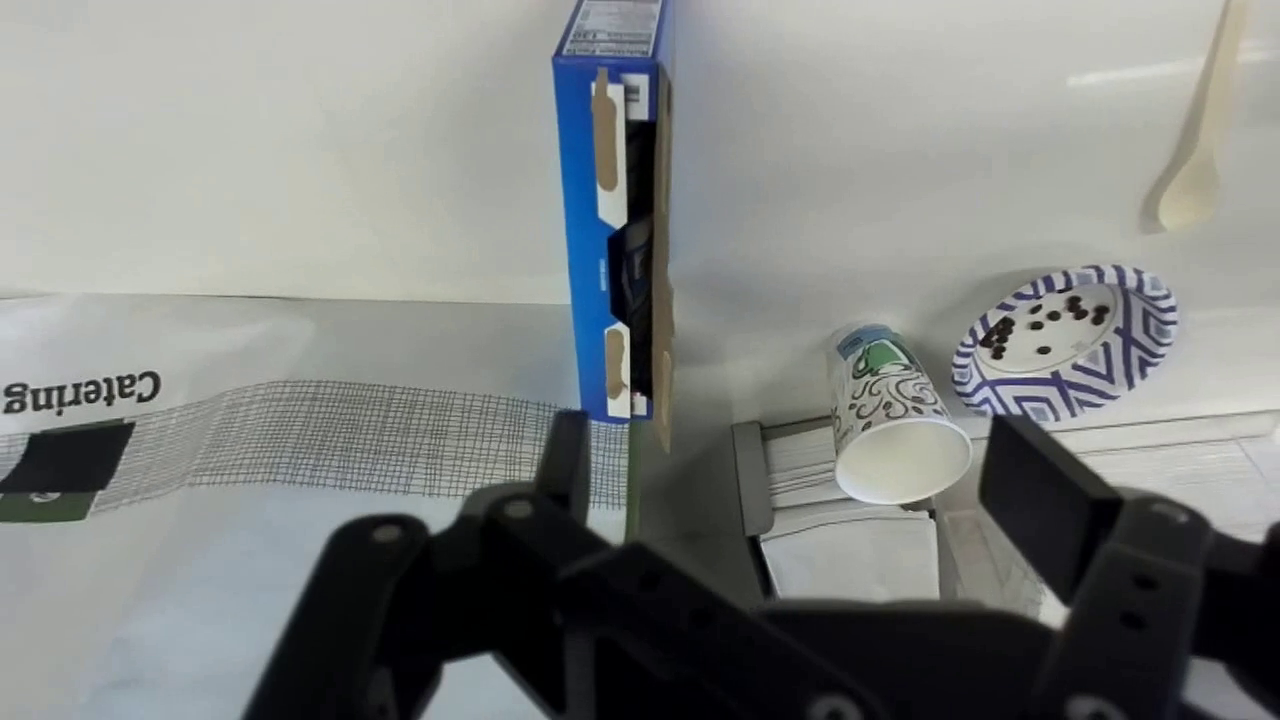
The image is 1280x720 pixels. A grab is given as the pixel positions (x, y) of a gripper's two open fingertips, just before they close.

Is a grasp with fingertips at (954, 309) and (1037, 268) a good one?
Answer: No

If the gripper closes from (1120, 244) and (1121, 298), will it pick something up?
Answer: No

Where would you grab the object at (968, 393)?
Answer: [[1102, 303], [1173, 269]]

